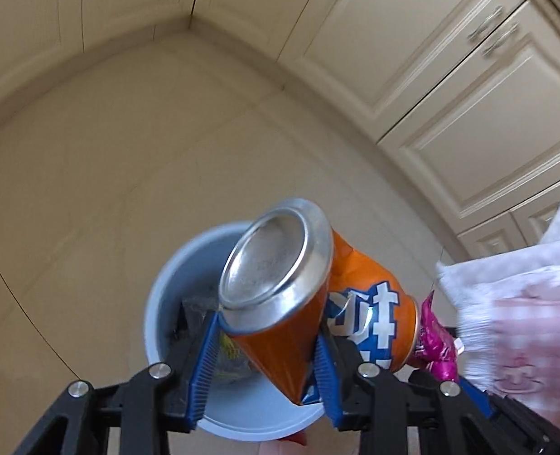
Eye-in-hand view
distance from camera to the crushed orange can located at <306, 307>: 3.7 in
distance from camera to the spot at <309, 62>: 28.3 in
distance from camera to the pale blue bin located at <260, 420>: 10.7 in
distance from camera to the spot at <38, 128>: 18.9 in
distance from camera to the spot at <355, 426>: 2.4 in
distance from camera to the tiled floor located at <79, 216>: 18.4 in
